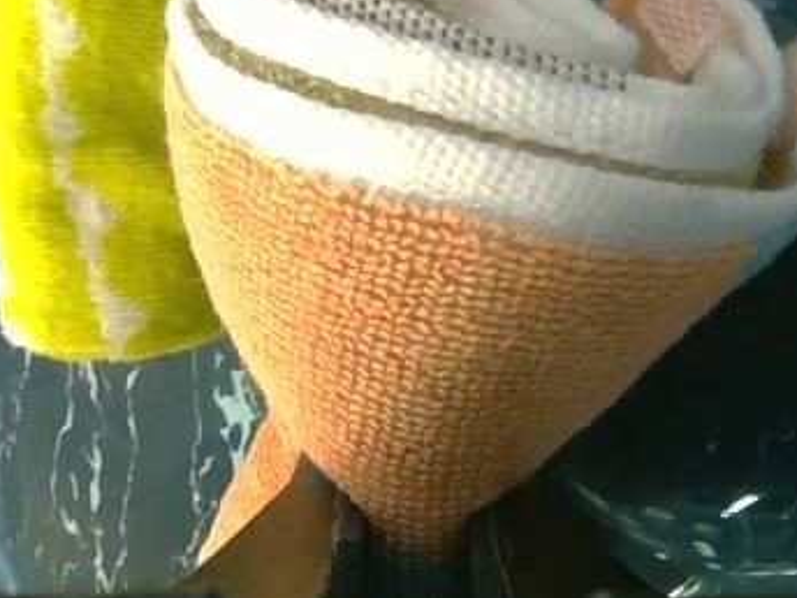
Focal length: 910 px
- How far off is the towel at (473, 186) from the hand's fingertips in cm? Reply in plain English.
- It measures 7.5cm.
